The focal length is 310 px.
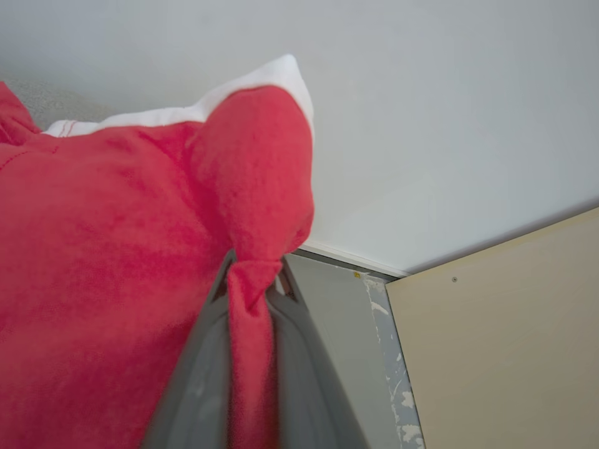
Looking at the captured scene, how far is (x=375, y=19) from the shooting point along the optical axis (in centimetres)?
33.4

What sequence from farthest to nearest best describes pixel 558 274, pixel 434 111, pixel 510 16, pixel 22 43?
pixel 558 274 > pixel 434 111 > pixel 510 16 > pixel 22 43

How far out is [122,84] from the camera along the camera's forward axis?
13.42 inches

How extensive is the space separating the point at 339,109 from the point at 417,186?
0.758 feet

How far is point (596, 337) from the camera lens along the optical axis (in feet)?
1.857

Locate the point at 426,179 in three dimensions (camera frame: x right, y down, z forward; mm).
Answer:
(213, -76, 550)

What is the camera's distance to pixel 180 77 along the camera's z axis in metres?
0.346

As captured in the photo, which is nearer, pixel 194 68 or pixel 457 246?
pixel 194 68

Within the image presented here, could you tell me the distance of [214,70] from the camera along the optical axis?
348 mm

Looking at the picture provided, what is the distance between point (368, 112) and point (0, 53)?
42.5 centimetres

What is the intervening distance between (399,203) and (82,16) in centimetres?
53.1

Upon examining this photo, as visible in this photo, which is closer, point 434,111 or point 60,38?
point 60,38

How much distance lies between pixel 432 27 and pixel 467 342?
0.643m

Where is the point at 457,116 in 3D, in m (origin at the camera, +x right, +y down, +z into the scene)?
(0.214, -0.146, 0.451)

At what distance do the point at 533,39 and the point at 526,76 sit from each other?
0.158 ft

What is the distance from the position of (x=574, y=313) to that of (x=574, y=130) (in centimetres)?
41.0

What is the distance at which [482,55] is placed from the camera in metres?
0.383

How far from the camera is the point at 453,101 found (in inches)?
16.94

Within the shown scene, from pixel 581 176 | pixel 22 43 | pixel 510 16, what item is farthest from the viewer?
pixel 581 176

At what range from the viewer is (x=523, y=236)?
2.589 ft

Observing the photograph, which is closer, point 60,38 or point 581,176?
point 60,38

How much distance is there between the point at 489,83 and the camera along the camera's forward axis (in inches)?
16.33

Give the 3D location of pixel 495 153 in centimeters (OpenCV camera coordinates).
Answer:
(30.6, -11.1, 51.9)
